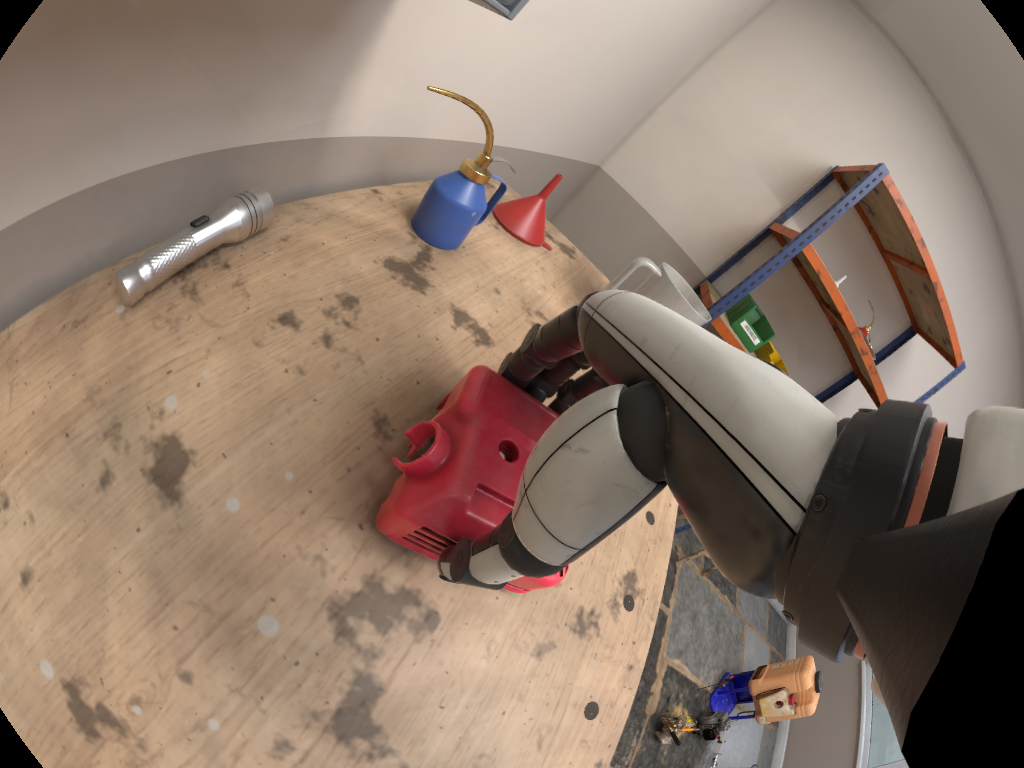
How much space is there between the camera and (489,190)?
0.65 m

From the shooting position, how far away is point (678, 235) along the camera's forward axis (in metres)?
1.43

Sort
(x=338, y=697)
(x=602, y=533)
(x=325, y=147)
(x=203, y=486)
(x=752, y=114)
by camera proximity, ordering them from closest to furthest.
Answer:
1. (x=602, y=533)
2. (x=338, y=697)
3. (x=203, y=486)
4. (x=325, y=147)
5. (x=752, y=114)

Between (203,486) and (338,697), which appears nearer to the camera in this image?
(338,697)

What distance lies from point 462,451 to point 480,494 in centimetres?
2.6

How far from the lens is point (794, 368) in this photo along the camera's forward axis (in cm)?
144.1

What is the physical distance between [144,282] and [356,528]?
24.9 centimetres

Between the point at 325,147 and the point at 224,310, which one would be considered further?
the point at 325,147

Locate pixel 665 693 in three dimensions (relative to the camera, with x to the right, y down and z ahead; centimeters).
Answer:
(74.9, 150.9, 121.5)

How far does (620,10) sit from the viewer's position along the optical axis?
40.8 centimetres

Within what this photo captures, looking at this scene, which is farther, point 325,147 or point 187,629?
point 325,147

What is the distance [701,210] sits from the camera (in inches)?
52.08

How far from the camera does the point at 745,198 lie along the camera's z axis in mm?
1203

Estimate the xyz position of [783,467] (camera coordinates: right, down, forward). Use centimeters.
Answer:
(5.8, 1.8, 6.2)

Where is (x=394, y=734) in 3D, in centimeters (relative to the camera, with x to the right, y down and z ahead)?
(-7.3, 21.8, 14.4)

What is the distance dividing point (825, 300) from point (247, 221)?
189.5 centimetres

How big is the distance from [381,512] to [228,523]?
0.331 feet

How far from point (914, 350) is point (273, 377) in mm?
2371

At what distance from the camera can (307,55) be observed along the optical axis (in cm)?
19.6

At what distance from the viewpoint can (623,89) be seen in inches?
31.19

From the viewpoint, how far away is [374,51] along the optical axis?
24.7 cm

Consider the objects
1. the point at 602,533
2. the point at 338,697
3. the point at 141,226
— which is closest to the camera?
the point at 602,533

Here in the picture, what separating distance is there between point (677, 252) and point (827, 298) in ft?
2.37
